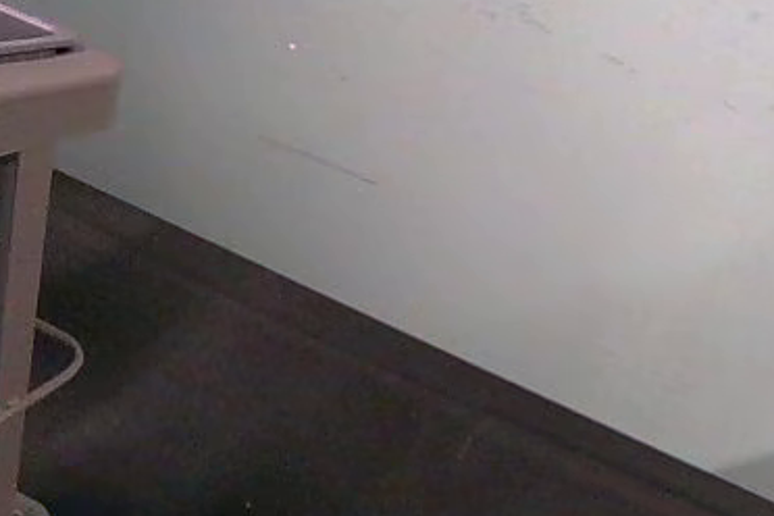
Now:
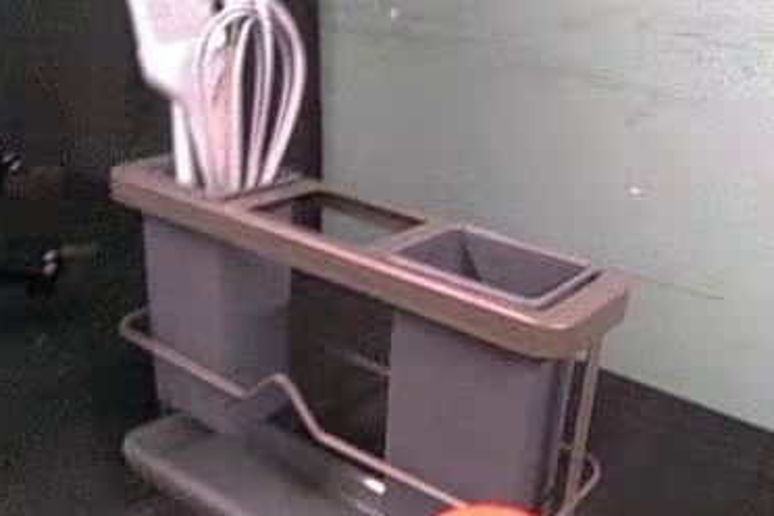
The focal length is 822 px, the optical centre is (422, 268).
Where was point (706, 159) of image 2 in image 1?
[372, 20]
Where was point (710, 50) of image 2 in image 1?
out of view
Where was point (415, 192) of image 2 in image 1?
[29, 12]
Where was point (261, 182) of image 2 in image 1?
out of view
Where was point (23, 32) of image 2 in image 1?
out of view
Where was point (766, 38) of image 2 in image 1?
out of view
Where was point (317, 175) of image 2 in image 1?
out of view
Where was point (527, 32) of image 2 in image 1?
out of view
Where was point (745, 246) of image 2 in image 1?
[402, 125]
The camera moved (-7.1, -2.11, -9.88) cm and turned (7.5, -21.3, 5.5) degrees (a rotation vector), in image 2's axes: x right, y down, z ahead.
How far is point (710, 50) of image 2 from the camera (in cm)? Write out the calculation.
In image 1: out of view, so can't triangulate
Depth by eye ≈ 74.5 cm
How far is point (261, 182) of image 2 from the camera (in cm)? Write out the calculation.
In image 1: out of view, so can't triangulate
Depth by eye ≈ 36.6 cm
